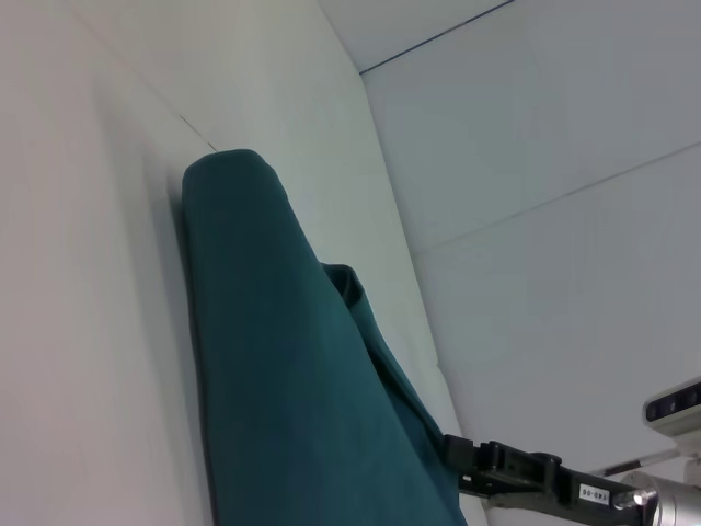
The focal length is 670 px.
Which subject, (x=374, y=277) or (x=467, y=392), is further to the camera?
(x=467, y=392)

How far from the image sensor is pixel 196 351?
0.343m

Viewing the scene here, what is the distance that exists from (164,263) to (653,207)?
74.9 centimetres

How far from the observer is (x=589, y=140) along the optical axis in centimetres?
96.8

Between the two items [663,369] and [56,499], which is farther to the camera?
[663,369]

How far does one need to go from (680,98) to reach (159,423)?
899mm

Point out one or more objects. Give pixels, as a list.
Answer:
- shirt (274, 373)

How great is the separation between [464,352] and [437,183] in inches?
11.01

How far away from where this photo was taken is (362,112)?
1.079 metres

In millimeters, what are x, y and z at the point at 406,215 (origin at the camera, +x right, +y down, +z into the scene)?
(102, -83, 1063)

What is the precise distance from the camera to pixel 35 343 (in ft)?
0.799

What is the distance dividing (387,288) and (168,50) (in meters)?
0.426

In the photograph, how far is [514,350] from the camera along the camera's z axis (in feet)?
2.981

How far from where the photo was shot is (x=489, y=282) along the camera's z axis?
0.961 metres

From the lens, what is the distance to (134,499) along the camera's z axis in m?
0.261

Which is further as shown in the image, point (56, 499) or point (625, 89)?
point (625, 89)

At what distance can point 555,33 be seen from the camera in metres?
1.058

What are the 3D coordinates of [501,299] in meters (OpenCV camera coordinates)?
(0.223, 0.046, 0.943)
